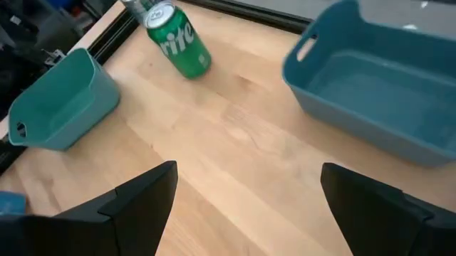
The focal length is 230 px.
Is the teal tray at (72, 97) more than 10 centimeters in width?
Yes
Figure out whether the teal tray at (72, 97) or the green can is nearer the camera. Tell me briefly.
The green can, I think.
What distance separates the teal tray at (72, 97) from the green can at (172, 32)? Tell me briefly.
35.7 centimeters or so.
